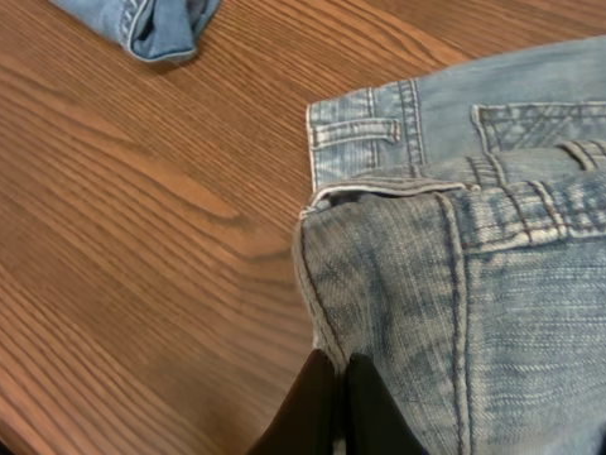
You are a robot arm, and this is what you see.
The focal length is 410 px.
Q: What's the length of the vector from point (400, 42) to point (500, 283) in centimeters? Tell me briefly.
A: roughly 17.1 centimeters
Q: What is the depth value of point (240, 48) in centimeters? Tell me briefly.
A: About 28.2 centimeters from the camera.
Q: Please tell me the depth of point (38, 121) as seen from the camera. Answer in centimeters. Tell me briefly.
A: Somewhere near 30.7 centimeters.
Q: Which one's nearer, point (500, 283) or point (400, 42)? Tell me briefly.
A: Point (500, 283), it seems.
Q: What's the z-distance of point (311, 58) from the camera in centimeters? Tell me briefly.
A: The depth is 27.0 centimeters.
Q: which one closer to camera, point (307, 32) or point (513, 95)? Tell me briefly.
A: Point (513, 95) is closest.
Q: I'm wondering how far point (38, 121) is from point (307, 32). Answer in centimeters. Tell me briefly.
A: About 20.0 centimeters.
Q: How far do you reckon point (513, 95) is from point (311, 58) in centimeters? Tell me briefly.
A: The distance is about 12.9 centimeters.
